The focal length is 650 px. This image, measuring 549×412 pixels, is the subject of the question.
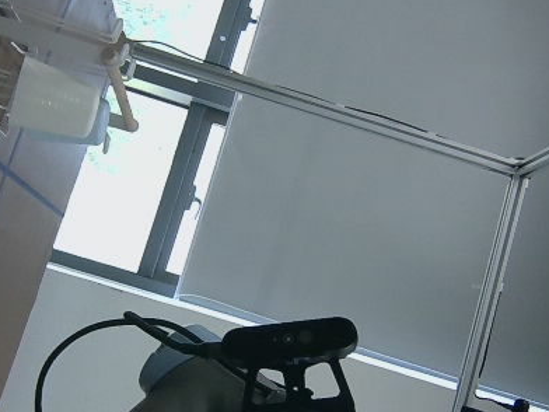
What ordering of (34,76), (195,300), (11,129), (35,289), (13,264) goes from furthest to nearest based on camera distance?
1. (195,300)
2. (35,289)
3. (13,264)
4. (11,129)
5. (34,76)

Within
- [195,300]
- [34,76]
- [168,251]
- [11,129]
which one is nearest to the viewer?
[34,76]

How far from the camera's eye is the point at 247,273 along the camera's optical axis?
8.411ft

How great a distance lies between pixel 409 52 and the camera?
2.81 m

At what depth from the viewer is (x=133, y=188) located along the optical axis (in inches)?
108.77

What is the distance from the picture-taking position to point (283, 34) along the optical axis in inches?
109.20

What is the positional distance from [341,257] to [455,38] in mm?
1059

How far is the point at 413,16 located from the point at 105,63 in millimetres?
2376

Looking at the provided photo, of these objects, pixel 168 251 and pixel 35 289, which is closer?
pixel 35 289

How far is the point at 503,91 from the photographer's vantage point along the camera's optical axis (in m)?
2.82

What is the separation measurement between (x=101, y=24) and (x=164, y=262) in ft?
5.28

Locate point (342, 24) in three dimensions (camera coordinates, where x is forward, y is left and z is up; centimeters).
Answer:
(280.1, -28.2, 75.4)

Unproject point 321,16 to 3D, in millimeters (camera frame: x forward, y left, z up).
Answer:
(2798, -194, 788)

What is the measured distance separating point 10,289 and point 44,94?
56.6 centimetres

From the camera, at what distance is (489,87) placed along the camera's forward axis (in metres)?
2.82

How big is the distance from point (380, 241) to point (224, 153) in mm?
719

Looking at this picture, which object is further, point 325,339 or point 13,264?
point 13,264

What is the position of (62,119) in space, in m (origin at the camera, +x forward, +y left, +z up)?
(0.691, 0.224, 0.091)

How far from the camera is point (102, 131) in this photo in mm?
782

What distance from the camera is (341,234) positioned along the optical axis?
2.62 meters

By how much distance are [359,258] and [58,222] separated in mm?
1529

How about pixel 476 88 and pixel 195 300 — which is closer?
pixel 195 300

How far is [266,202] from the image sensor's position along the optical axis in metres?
2.62
